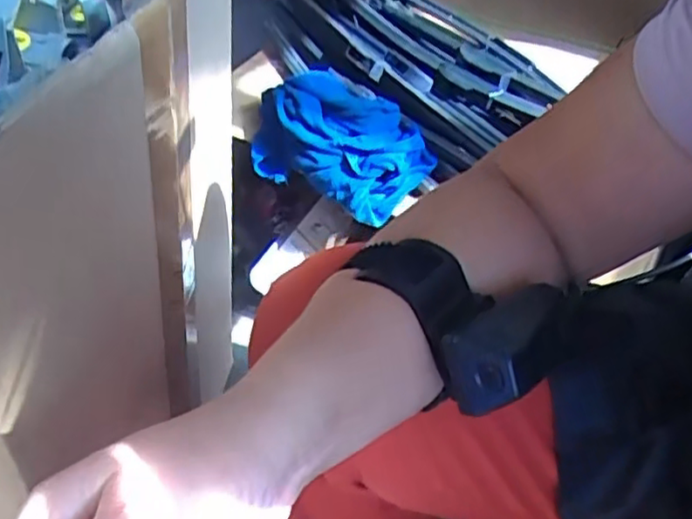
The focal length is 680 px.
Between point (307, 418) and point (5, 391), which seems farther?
point (5, 391)

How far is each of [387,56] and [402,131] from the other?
0.11 metres

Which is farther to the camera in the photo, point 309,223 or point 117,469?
point 309,223

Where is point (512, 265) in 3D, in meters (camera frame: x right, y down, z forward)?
(0.076, 0.003, 0.313)

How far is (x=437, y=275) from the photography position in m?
0.29

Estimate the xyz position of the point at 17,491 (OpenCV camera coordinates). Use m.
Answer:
(-0.180, 0.127, 0.372)

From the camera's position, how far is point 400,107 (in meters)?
0.70

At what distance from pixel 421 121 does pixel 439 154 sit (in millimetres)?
41

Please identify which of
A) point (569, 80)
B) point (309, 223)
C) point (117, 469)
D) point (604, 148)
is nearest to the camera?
point (117, 469)

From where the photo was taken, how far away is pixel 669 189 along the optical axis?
1.011 feet

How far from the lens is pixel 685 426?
353 mm

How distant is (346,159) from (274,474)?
47.9cm

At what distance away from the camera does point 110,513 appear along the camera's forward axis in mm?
194

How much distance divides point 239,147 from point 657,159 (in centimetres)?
52.8

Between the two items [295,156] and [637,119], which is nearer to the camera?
[637,119]

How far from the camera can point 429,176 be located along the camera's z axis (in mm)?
700

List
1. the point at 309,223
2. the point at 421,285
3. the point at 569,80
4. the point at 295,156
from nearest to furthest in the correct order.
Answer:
the point at 421,285, the point at 295,156, the point at 309,223, the point at 569,80

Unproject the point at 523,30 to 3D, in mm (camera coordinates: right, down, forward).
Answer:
(233, -301, 895)

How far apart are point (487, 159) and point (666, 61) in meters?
0.10

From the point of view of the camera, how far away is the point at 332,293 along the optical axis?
29.4cm

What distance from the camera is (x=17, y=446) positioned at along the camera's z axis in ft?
1.14

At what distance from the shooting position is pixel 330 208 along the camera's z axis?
79.5cm

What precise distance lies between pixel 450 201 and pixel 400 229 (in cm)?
3.9
